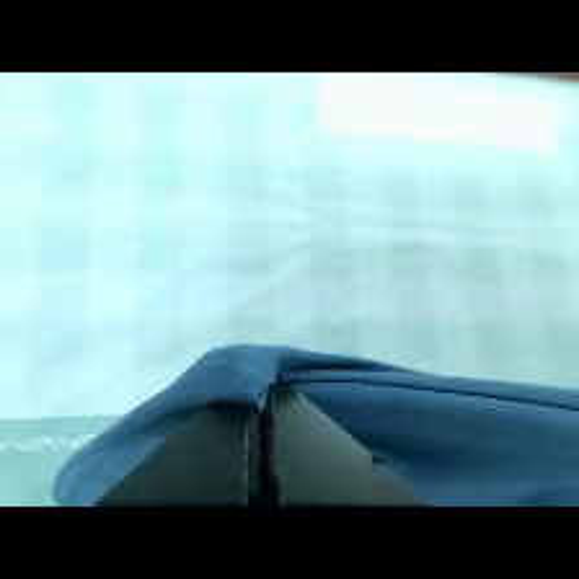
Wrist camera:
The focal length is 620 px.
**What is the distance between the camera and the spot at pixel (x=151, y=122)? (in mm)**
roughly 537mm

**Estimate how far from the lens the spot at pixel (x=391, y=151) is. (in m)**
roughly 0.594m

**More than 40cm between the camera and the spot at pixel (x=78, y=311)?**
yep

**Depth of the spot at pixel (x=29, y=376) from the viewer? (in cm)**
roughly 46.0cm

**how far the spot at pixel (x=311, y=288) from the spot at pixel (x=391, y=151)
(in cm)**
roughly 16.3cm

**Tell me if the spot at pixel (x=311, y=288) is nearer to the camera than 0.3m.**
nope

